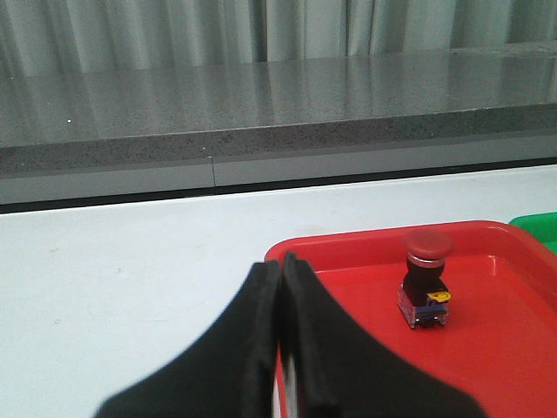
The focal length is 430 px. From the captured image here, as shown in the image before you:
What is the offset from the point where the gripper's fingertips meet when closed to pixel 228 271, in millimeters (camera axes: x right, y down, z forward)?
(-53, 52, 340)

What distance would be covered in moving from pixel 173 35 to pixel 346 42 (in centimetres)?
43.8

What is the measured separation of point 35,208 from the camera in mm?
606

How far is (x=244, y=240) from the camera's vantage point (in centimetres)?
50.9

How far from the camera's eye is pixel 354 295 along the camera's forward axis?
407 millimetres

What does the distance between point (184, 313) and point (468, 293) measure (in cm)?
26.4

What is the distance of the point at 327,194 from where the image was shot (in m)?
0.61

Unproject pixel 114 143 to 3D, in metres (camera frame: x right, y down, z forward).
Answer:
(-0.220, -0.064, 0.577)

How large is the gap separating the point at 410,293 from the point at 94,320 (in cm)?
28.2

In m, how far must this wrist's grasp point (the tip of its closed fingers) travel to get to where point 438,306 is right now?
0.28

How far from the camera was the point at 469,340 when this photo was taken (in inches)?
13.77

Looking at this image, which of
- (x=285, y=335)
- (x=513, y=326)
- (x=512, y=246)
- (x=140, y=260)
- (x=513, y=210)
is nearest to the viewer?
(x=285, y=335)

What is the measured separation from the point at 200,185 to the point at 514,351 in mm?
432

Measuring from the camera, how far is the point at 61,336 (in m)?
0.38

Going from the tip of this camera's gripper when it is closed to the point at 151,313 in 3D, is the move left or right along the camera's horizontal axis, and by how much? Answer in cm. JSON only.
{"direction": "left", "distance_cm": 11.8}

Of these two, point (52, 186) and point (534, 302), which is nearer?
point (534, 302)

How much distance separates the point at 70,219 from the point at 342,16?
2.670 ft

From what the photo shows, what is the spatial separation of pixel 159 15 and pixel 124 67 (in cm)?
15.8

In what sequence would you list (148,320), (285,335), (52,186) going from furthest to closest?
(52,186)
(148,320)
(285,335)

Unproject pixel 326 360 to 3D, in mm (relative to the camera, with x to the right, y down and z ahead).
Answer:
(7, 26, 66)

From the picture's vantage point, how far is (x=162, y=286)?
1.436 ft

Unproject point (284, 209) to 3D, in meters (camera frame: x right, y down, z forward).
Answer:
(0.007, 0.024, 0.575)

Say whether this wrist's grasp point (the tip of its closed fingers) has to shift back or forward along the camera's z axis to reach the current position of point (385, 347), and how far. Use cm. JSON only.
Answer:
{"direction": "back", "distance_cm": 4.5}

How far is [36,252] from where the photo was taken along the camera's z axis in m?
0.50

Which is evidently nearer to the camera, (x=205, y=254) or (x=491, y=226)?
(x=491, y=226)

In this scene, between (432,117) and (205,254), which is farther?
(432,117)

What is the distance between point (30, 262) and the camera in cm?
48.4
